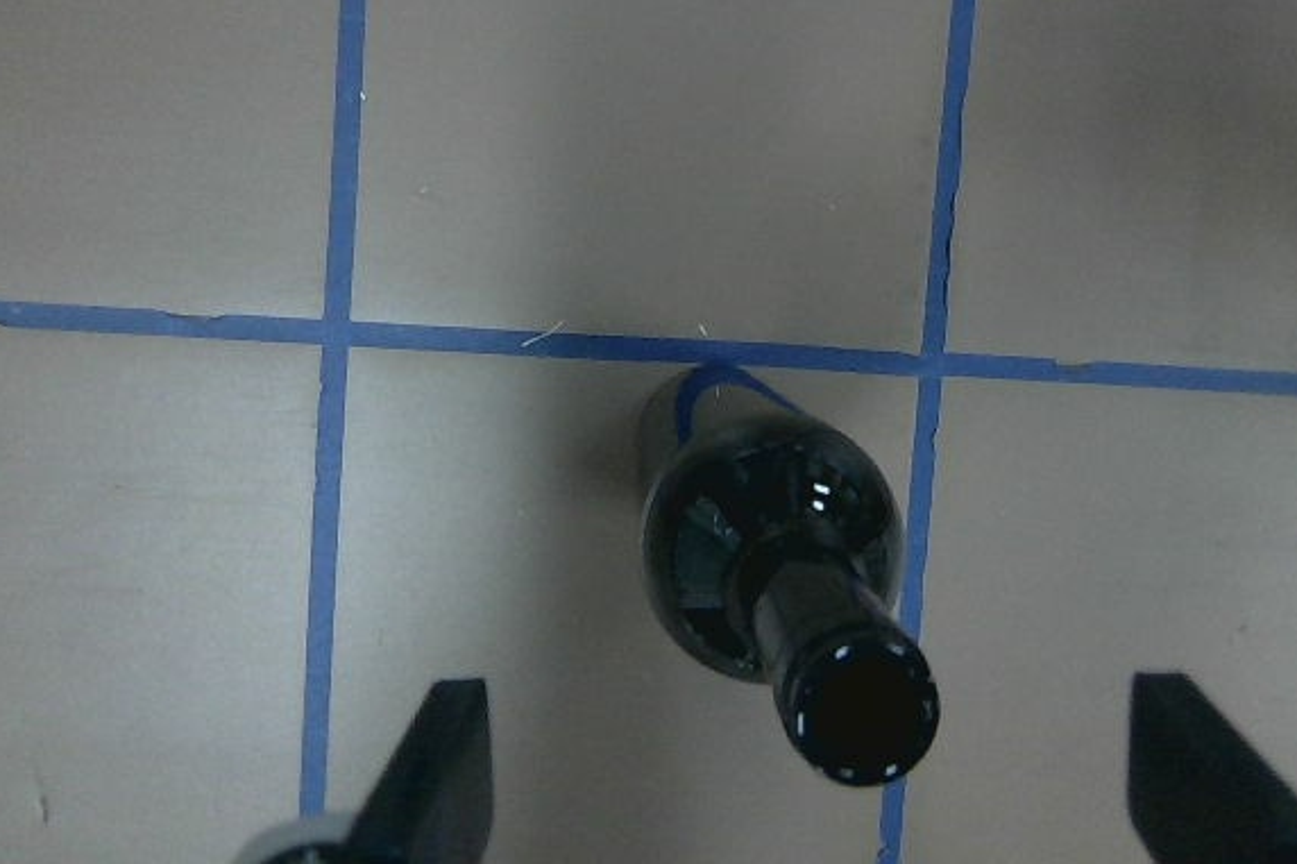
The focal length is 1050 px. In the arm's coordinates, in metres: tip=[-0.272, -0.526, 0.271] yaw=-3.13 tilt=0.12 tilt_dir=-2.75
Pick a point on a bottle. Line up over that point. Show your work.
Bottle: pixel (772, 524)
Spot straight below the gripper: (729, 535)
Offset right in the picture ≈ 0.010 m
Offset up in the picture ≈ 0.004 m
Picture right, in the arm's axes = (cos(yaw), sin(yaw)) = (cos(-3.13), sin(-3.13)) = (-1.000, -0.012)
Picture up, in the arm's axes = (-sin(yaw), cos(yaw)) = (0.012, -1.000)
Move = offset right · picture right + offset up · picture up = 0.010 · (-1.000, -0.012) + 0.004 · (0.012, -1.000) = (-0.010, -0.004) m
Goal = tip + move = (-0.272, -0.526) + (-0.010, -0.004) = (-0.282, -0.530) m
Length of the move = √((-0.010)² + (-0.004)²) = 0.011 m
Lined up already (within 0.02 m)? 0.011 < 0.02, so yes
